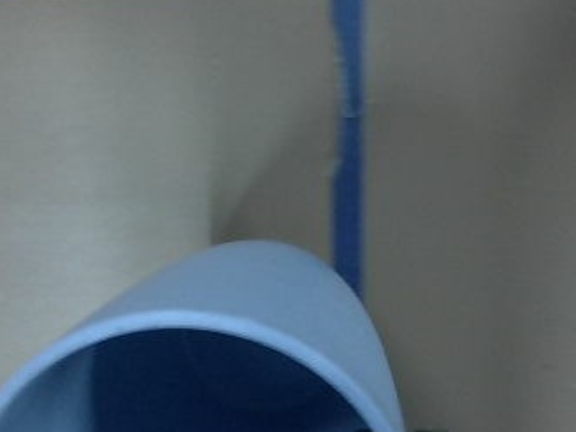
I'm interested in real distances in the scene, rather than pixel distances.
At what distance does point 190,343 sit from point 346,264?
5.4cm

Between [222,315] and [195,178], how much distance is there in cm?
11.2

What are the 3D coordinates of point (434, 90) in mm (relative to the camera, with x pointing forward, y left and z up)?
(241, -44, 38)

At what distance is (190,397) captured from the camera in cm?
25.0

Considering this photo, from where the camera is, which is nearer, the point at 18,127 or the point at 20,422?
the point at 20,422

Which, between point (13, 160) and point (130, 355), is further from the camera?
point (13, 160)

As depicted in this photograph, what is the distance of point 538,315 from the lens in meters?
0.253

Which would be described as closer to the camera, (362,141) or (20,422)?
(20,422)

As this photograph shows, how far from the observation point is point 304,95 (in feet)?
0.803

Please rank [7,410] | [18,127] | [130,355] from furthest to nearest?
[18,127] → [130,355] → [7,410]

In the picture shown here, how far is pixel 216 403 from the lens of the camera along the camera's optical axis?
0.254 metres

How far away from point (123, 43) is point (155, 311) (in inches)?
4.81

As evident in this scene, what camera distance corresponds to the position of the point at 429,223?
0.250m

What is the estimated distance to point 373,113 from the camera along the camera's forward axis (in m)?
0.244

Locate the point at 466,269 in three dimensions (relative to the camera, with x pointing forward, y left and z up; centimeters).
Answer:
(25.2, -5.6, -1.7)

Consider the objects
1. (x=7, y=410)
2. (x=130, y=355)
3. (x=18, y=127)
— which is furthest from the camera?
(x=18, y=127)

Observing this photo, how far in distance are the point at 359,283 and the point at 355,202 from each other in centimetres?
2.6

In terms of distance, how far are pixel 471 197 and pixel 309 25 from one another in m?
0.071

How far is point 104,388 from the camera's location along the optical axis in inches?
8.38

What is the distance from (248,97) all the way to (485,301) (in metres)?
0.097

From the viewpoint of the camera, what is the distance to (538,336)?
10.01 inches

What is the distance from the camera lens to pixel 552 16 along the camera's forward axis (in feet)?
0.764

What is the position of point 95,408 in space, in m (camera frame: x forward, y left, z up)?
(0.207, 0.047, -0.048)
